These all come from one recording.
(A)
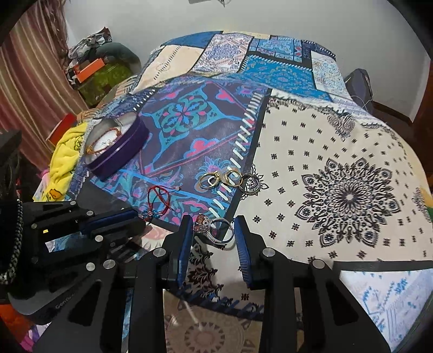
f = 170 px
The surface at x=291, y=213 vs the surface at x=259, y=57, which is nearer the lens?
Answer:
the surface at x=291, y=213
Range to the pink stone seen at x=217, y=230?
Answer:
5.4 in
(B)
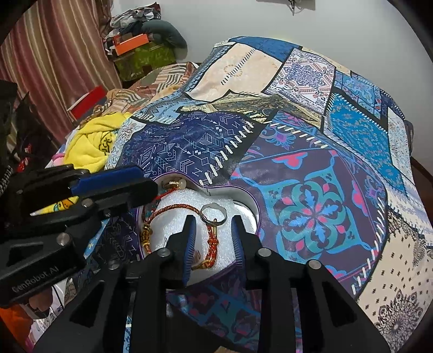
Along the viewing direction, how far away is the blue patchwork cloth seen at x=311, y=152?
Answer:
6.4 in
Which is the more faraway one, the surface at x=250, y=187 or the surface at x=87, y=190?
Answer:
the surface at x=250, y=187
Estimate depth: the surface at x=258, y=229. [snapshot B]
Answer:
5.2 in
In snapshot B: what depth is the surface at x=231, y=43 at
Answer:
16.7 in
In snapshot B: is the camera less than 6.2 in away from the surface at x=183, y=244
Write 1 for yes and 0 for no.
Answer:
1
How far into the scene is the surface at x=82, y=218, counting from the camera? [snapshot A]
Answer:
4.5 in
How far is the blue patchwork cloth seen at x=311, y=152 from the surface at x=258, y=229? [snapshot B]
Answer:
4.3 in
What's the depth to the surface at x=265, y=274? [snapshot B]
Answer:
2.7 in
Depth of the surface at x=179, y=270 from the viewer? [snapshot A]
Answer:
2.8 in
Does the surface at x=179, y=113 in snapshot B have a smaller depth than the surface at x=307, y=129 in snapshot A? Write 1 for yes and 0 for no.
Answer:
0
